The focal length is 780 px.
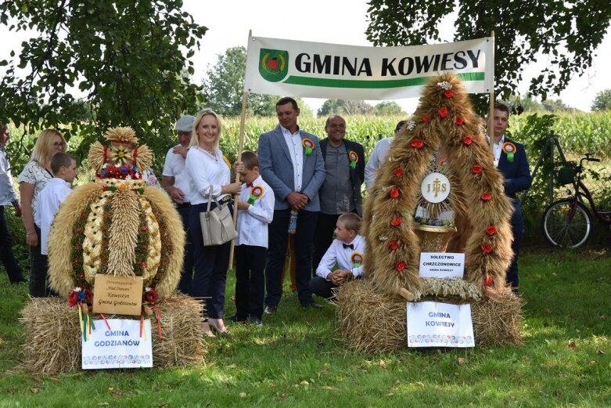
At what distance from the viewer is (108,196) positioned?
5.75 metres

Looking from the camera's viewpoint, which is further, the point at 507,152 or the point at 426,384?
the point at 507,152

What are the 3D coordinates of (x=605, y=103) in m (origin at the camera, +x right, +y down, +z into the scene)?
(18.56, -6.19, 48.03)

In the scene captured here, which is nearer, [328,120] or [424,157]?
[424,157]

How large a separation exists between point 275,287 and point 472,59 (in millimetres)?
2984

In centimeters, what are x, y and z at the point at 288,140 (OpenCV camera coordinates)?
(-18, -65, 802)

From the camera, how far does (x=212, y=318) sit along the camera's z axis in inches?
270

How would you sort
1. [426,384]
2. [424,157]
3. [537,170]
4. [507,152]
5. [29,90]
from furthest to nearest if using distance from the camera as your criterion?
[537,170] → [29,90] → [507,152] → [424,157] → [426,384]

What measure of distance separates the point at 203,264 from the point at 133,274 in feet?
3.67

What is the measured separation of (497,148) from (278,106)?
222 cm

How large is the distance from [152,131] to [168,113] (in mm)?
314

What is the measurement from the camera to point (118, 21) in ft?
29.9

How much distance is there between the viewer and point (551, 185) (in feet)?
39.9

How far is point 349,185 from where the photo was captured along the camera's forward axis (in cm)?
859

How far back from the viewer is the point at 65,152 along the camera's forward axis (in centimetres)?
709

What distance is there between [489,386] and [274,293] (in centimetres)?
316

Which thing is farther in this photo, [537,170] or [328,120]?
[537,170]

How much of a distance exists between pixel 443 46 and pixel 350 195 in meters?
2.19

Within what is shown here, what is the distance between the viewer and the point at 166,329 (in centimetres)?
575

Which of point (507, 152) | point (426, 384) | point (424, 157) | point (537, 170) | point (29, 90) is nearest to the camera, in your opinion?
point (426, 384)

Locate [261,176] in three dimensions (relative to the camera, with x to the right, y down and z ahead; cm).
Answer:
(-45, -28, 791)

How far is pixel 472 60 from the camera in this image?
7008 mm

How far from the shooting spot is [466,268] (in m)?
6.43
